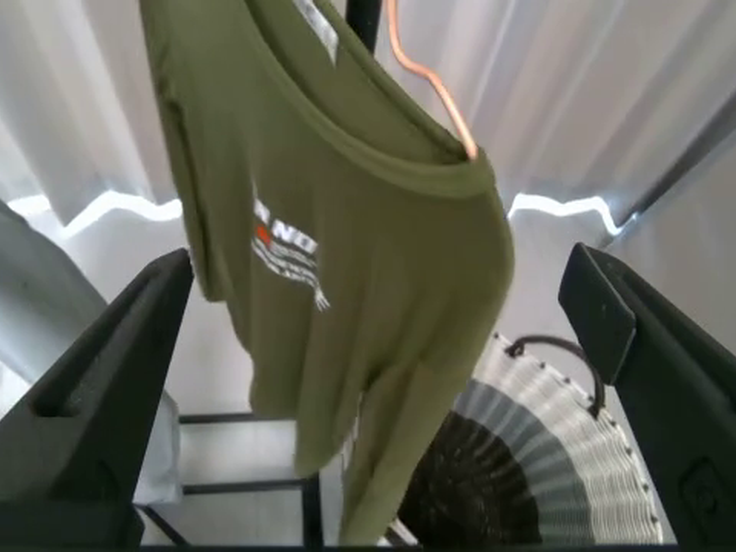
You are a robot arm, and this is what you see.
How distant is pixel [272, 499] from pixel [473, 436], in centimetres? It comes to 42.3cm.
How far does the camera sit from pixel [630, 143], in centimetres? Looks like 138.7cm.
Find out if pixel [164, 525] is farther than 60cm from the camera Yes.
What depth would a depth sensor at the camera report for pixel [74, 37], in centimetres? About 88.7cm from the camera.
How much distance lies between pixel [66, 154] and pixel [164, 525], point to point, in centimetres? I get 85.2cm.
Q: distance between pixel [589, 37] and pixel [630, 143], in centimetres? Straight line: 41.8cm.
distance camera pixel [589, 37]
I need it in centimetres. Close to 108.1cm.
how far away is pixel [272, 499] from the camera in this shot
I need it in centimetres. Approximately 99.2cm.
